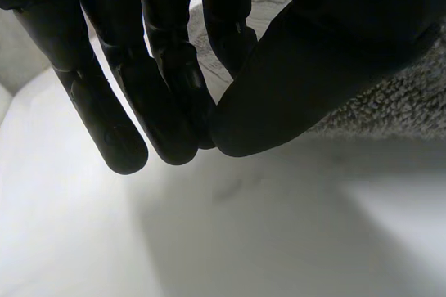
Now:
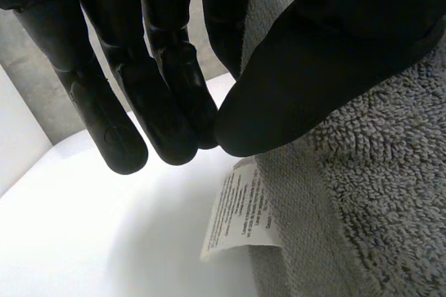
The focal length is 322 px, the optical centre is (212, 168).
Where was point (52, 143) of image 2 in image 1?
[13, 94]
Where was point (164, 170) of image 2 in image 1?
hidden
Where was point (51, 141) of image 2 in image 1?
[12, 93]
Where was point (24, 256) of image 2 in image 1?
[52, 142]
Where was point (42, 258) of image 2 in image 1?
[66, 137]
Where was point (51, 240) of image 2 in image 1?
[66, 130]
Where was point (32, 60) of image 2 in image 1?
out of view
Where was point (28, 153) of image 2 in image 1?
out of view
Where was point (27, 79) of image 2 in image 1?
out of view
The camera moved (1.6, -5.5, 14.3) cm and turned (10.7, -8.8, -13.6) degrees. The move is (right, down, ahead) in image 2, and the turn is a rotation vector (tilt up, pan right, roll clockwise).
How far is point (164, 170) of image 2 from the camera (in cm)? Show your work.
Same point in image 1: hidden, so can't triangulate
Depth by eye ≈ 25.3 cm
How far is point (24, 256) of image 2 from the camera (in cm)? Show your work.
Same point in image 1: (52, 142)
Lens distortion: small
Corrected for the turn = (52, 142) rotated by (-10.7, 8.8, 13.6) degrees = (113, 173)
Disparity in x = 113 - 24 = 89 px
Pixels from centre = 113 - 212 = -99 px
Depth = (focal length * move right - pixels from centre * move ahead) / disparity = (322 * 1.6 - (-99) * 14.3) / 89 = (515.2 - (-1415.7)) / 89 = 1930.9 / 89 = 21.7 cm
